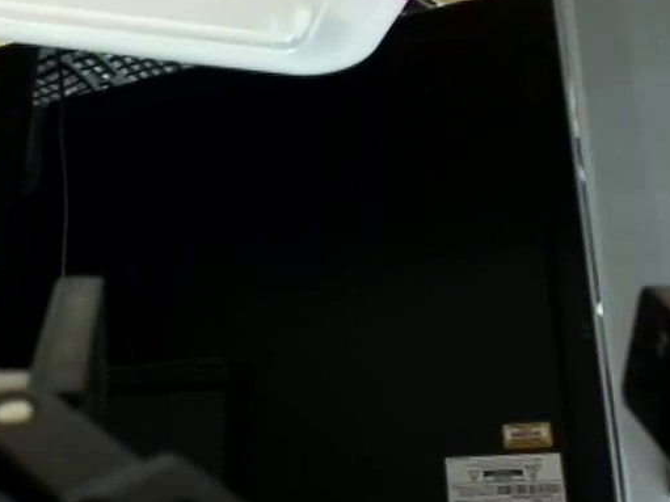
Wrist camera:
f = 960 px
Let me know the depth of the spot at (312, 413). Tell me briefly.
It's 91.3 cm away.

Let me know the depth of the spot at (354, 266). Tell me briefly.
It's 94.9 cm away.

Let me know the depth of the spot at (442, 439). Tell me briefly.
It's 86.6 cm away.

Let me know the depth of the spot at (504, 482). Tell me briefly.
It's 83.8 cm away.

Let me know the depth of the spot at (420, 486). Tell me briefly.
It's 85.9 cm away.

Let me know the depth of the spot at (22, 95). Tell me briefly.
It's 110.8 cm away.

